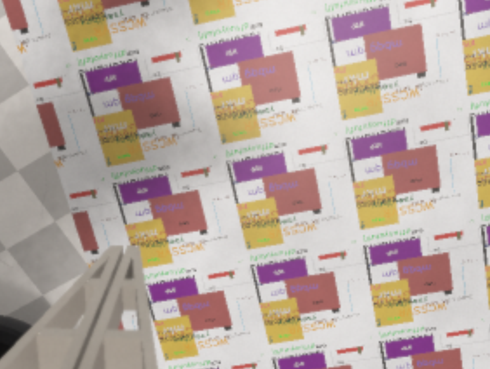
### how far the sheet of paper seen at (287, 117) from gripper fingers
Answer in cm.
12.6cm

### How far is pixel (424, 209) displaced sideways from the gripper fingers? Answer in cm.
right by 11.9cm

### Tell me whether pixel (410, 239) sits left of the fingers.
nope

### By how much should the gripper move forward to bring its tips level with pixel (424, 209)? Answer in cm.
11.1cm

